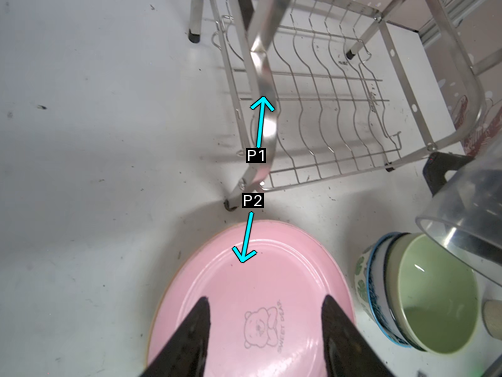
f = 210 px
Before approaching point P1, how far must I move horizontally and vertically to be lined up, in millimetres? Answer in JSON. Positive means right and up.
{"right_mm": 1, "up_mm": 73}
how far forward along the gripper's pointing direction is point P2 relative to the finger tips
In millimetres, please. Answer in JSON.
{"answer_mm": 103}
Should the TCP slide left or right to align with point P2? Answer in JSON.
{"answer": "left"}
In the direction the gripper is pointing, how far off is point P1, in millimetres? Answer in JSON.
{"answer_mm": 80}
